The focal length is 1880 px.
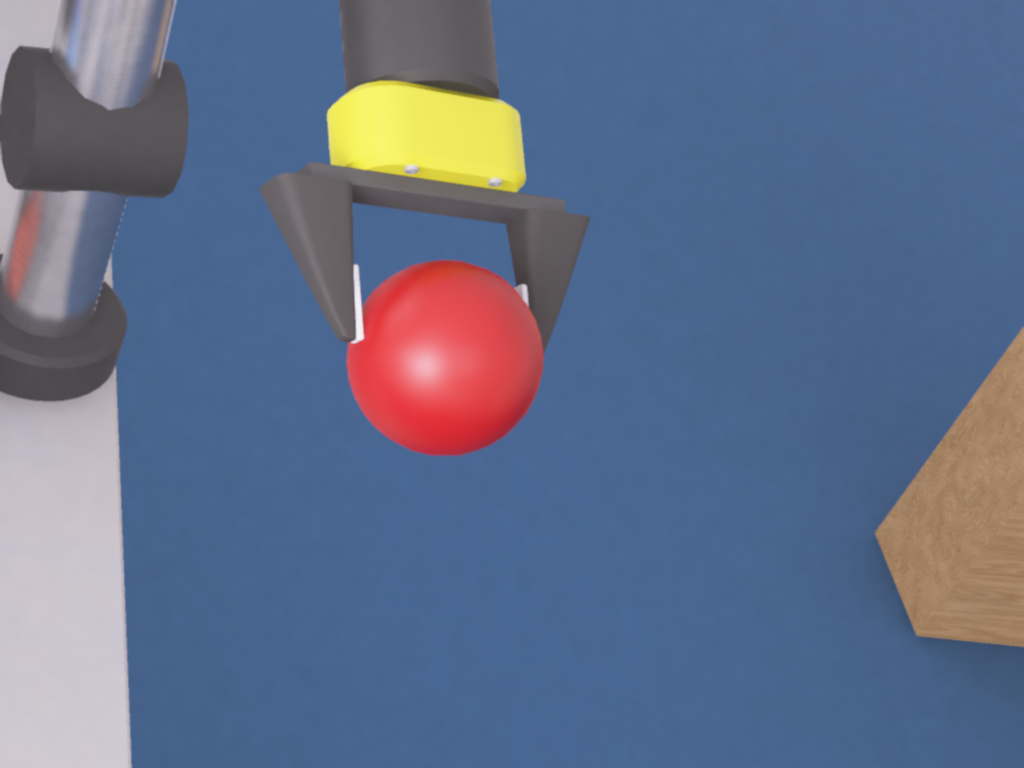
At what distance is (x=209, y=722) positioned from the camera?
6.175 ft

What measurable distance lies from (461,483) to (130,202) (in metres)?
0.579

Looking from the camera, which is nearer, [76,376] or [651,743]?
[76,376]

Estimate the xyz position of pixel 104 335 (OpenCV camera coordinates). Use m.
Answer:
(-0.235, -0.028, 1.085)

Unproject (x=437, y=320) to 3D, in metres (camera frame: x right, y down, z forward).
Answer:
(-0.024, -0.021, 0.609)

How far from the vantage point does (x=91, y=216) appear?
101.3 centimetres

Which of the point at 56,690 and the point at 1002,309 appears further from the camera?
the point at 1002,309

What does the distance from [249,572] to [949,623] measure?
0.895 metres

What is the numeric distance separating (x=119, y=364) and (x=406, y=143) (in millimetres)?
1631

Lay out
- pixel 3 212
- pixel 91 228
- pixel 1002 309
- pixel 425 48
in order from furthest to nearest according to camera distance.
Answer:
pixel 1002 309
pixel 3 212
pixel 91 228
pixel 425 48

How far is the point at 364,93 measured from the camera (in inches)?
24.94

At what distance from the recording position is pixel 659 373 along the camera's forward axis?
8.426 feet

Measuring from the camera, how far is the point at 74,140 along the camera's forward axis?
3.165 ft

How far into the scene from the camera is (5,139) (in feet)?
3.299

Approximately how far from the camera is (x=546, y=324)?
2.180 feet

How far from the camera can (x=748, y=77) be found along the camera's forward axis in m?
3.277

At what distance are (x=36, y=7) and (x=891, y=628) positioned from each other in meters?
1.419
